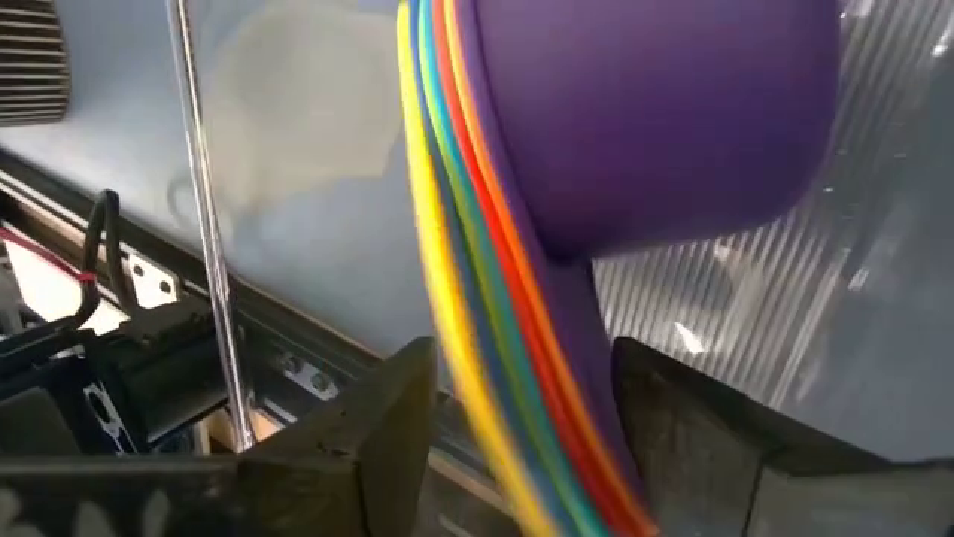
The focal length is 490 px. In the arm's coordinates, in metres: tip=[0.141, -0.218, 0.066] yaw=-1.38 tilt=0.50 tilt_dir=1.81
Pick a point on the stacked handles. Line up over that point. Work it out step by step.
Stacked handles: pixel (500, 381)
Spot straight below the gripper: (526, 359)
Error right in the picture ≈ 0.003 m
Error up in the picture ≈ 0.006 m (measured in the arm's xy plane; from this camera angle, the point appears below the landing spot)
Picture right, in the arm's axes = (cos(yaw), sin(yaw)) = (cos(-1.38), sin(-1.38)) = (0.190, -0.982)
Picture up, in the arm's axes = (-sin(yaw), cos(yaw)) = (0.982, 0.190)
Move = error right × picture right + error up × picture up = 0.003 × (0.190, -0.982) + 0.006 × (0.982, 0.190) = (0.006, -0.002) m
New position = tip + move = (0.141, -0.218) + (0.006, -0.002) = (0.147, -0.220) m
Length of the move = √(0.006² + (-0.002)²) = 0.006 m
Lined up already (within 0.02 m)? 0.006 < 0.02, so yes
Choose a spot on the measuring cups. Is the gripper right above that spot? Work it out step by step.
Measuring cups: pixel (656, 118)
Spot straight below the gripper: (526, 359)
Error right in the picture ≈ 0.022 m
Error up in the picture ≈ 0.053 m
Picture right, in the arm's axes = (cos(yaw), sin(yaw)) = (cos(-1.38), sin(-1.38)) = (0.190, -0.982)
Picture up, in the arm's axes = (-sin(yaw), cos(yaw)) = (0.982, 0.190)
Move = error right × picture right + error up × picture up = 0.022 × (0.190, -0.982) + 0.053 × (0.982, 0.190) = (0.056, -0.012) m
New position = tip + move = (0.141, -0.218) + (0.056, -0.012) = (0.197, -0.230) m
Length of the move = √(0.056² + (-0.012)²) = 0.057 m
Lined up (within 0.02 m)? 0.057 ≥ 0.02, so no
